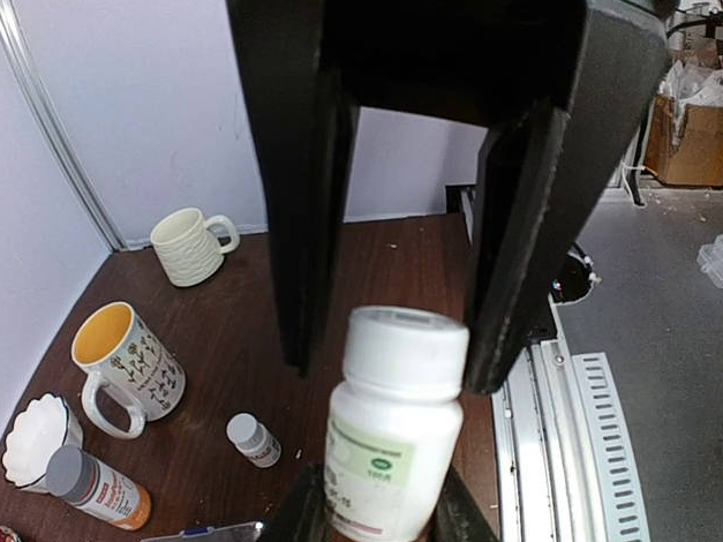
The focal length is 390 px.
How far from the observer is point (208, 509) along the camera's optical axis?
0.305 m

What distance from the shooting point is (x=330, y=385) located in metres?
0.392

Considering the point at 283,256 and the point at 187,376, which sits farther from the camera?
the point at 187,376

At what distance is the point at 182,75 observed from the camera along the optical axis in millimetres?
521

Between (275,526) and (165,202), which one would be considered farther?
(165,202)

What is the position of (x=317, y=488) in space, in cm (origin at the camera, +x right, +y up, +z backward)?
(-1.0, -5.0, -7.9)

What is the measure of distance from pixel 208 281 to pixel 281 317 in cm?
54.0

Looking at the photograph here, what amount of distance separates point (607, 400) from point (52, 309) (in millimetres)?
863

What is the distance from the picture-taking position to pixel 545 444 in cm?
29.6

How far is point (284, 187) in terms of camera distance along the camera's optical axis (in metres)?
0.062

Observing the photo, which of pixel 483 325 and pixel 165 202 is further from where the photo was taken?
pixel 165 202

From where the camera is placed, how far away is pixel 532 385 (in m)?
0.344

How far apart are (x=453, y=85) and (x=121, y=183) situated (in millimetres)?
769

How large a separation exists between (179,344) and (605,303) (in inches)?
21.28

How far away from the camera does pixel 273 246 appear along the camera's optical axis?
66 mm

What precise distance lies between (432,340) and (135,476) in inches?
17.06

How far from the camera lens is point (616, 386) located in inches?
12.38

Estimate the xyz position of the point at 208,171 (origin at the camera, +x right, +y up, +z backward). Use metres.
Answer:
(-0.270, 0.176, -0.634)

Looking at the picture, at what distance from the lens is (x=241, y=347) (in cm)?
45.4

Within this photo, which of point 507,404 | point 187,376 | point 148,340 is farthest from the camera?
point 187,376

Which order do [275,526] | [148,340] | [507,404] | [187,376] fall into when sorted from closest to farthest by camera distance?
1. [275,526]
2. [507,404]
3. [148,340]
4. [187,376]

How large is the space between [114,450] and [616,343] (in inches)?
23.03

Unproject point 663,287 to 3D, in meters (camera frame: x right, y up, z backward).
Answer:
(0.377, -0.018, -0.384)
